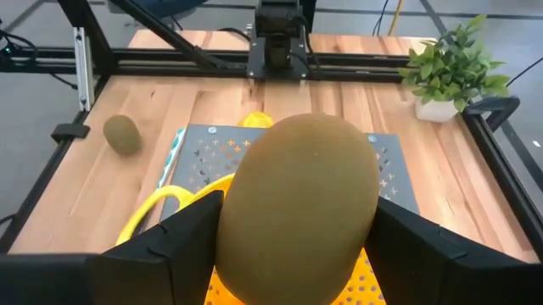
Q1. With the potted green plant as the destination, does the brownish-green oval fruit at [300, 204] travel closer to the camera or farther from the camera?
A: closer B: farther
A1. B: farther

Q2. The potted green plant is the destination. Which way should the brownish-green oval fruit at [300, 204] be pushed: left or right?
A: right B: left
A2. A: right

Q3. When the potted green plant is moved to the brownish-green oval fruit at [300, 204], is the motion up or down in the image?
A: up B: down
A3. B: down

